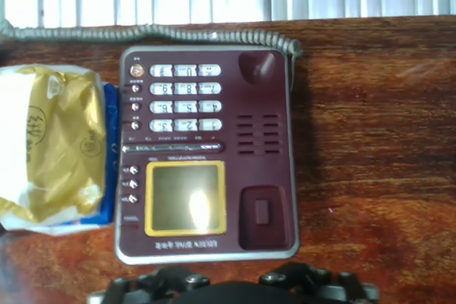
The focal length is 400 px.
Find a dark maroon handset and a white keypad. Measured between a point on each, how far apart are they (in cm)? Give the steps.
Dark maroon handset: pixel (206, 210), depth ≈ 36.0 cm
White keypad: pixel (161, 70), depth ≈ 38.7 cm
Gap across the image ≈ 13.9 cm
Depth gap = 38.7 − 36.0 = 2.7 cm
Straight-line distance = √(gap across the image² + depth gap²) = √(13.9² + 2.7²) = 14.2 cm
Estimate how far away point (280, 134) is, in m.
0.38
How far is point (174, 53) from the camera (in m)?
0.39
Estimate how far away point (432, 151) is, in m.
0.43
